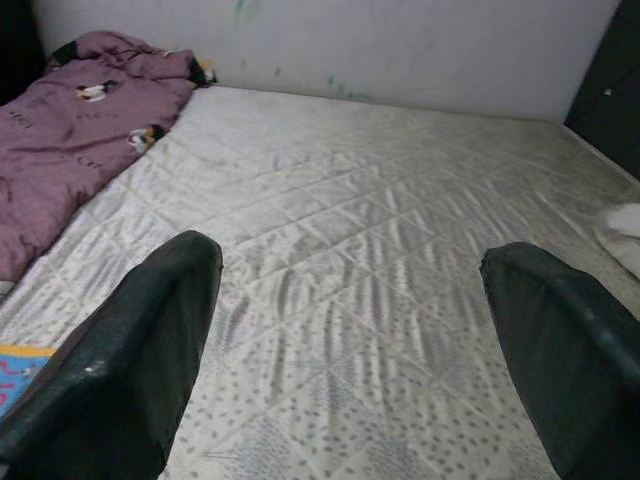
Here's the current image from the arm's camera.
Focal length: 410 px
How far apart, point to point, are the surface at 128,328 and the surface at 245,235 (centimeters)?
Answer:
67.2 cm
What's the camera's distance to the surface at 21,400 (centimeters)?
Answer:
5.2 cm
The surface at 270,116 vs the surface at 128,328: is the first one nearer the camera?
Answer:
No
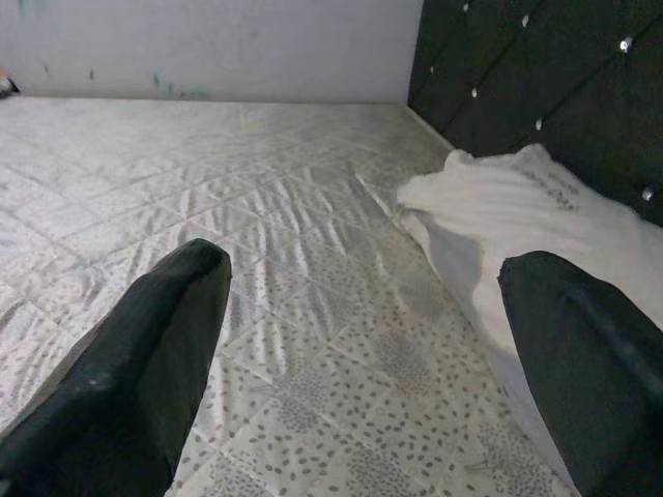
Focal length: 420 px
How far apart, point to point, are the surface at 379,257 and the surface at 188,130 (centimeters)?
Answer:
70.0 cm
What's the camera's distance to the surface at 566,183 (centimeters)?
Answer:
66.8 cm
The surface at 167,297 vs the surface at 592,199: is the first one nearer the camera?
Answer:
Yes
